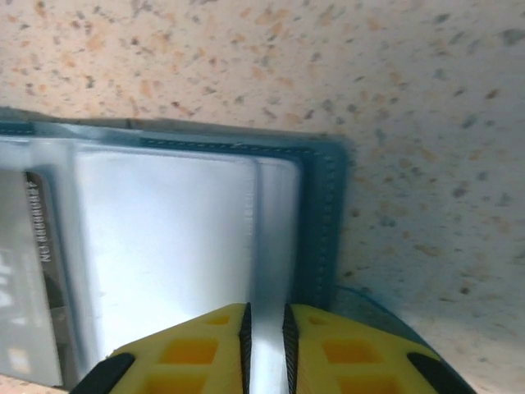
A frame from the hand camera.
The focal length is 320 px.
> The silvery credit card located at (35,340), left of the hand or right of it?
Left!
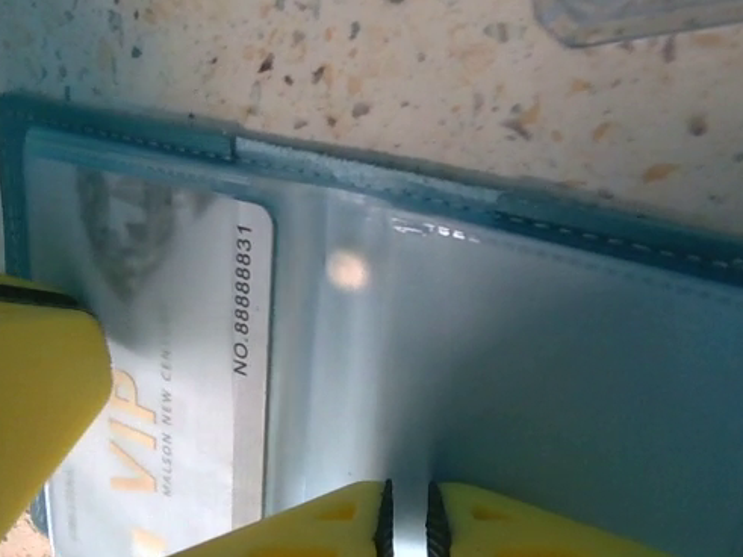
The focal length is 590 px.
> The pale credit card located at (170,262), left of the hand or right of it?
Left!
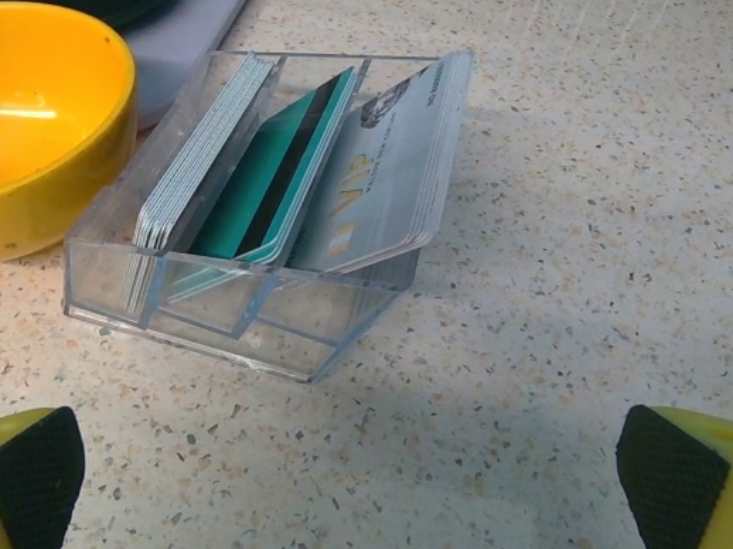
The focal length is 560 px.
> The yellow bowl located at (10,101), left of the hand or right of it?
Left!
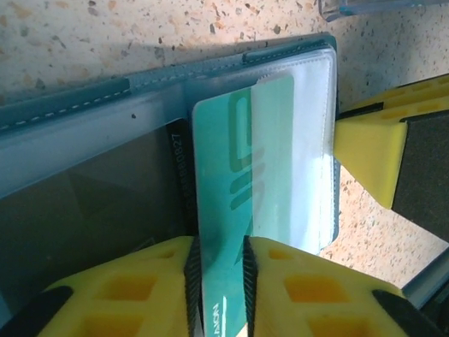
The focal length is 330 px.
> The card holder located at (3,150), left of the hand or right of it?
Left!
